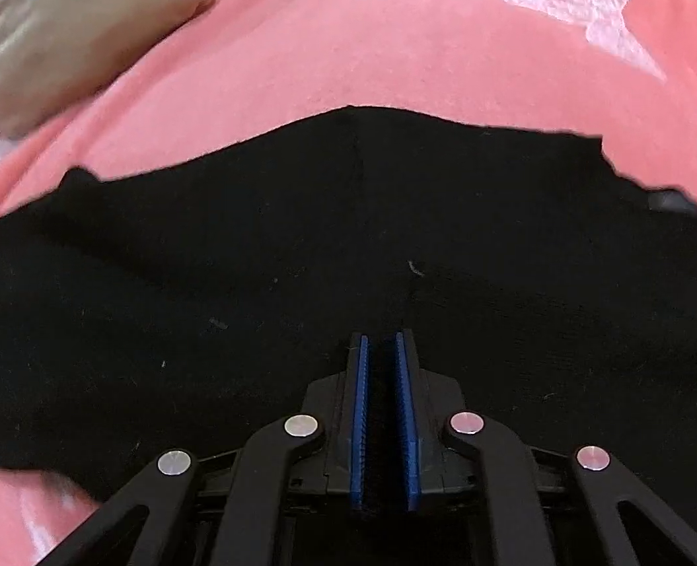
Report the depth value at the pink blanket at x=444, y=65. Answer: 227 mm
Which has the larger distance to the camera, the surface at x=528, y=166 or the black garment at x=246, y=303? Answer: the surface at x=528, y=166
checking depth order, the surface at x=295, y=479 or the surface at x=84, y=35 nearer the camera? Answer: the surface at x=295, y=479
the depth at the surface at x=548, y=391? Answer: 120 mm
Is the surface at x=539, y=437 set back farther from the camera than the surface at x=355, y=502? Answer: yes
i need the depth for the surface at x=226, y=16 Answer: 272 mm
